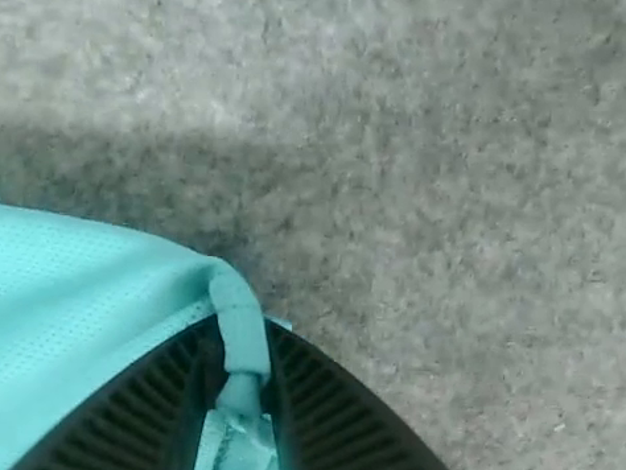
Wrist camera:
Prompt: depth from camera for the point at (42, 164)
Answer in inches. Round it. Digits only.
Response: 6

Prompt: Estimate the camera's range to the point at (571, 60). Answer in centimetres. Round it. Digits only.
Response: 15

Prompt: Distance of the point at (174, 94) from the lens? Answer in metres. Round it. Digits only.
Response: 0.15

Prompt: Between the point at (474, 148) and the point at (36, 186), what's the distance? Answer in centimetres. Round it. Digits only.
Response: 11

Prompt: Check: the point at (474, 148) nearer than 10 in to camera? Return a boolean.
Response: True

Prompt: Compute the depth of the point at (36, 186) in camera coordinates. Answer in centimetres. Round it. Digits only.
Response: 15

